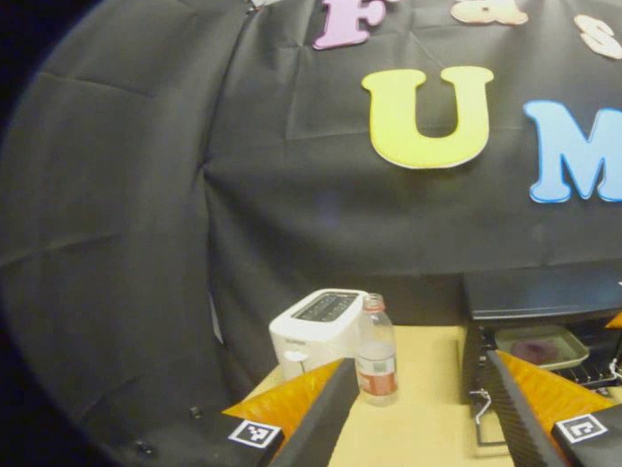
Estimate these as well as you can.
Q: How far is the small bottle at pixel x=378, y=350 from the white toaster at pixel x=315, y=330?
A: About 106 millimetres.
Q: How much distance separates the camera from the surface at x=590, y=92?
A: About 429 millimetres.
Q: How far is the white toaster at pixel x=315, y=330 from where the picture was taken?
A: About 441 millimetres.
